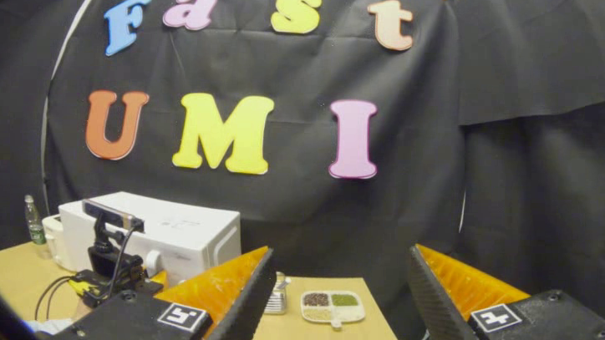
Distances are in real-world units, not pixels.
Straight-line distance, the spot at pixel (253, 196) to the spot at pixel (353, 247)?

39.2 cm

How far does the spot at pixel (549, 147) lie from the point of view of this shot?

47.5 cm

Farther one, the spot at pixel (256, 46) or the spot at pixel (560, 168)?

the spot at pixel (256, 46)

The spot at pixel (253, 196) — depth?

88.9 cm

